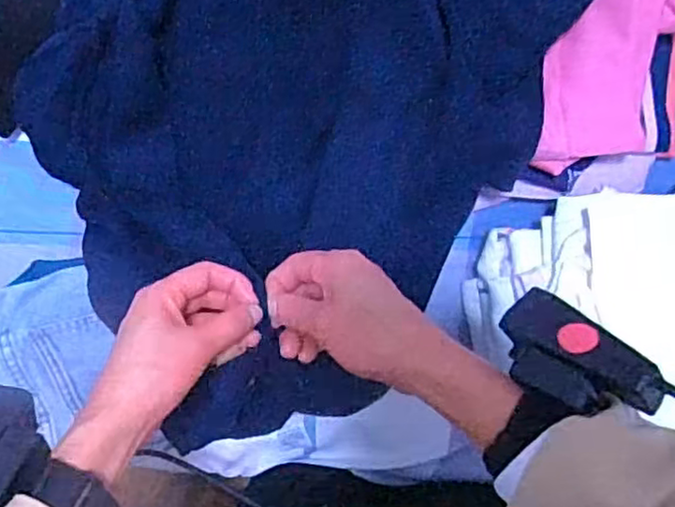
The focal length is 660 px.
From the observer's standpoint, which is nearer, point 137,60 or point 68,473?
point 68,473

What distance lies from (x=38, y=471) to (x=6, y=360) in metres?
0.255

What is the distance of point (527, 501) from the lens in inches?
12.12

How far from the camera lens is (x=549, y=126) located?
0.485 metres

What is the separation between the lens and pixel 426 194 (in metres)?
0.512

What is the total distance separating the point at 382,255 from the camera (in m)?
0.528

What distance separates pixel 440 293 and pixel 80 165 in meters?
0.322

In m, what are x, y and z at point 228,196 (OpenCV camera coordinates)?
(-0.089, -0.047, 0.530)

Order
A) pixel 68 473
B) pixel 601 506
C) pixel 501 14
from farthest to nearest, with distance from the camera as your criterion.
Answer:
pixel 501 14 → pixel 68 473 → pixel 601 506

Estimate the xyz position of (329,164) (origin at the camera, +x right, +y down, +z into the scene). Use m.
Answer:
(-0.007, -0.071, 0.523)

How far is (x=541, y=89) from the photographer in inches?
19.11

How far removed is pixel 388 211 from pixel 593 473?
0.273 metres

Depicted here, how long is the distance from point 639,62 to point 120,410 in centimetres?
41.2

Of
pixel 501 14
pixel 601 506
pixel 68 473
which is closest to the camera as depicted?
pixel 601 506

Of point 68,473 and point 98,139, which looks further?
point 98,139

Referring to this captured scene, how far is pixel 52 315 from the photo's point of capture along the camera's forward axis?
53.3cm

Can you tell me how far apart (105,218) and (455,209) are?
27.9 centimetres

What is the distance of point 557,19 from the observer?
0.478 m

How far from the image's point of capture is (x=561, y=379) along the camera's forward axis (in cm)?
31.1

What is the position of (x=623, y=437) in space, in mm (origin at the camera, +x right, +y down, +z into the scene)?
(119, 76, 298)

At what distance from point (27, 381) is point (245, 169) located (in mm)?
252

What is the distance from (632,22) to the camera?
47.1 centimetres

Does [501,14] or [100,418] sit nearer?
[100,418]
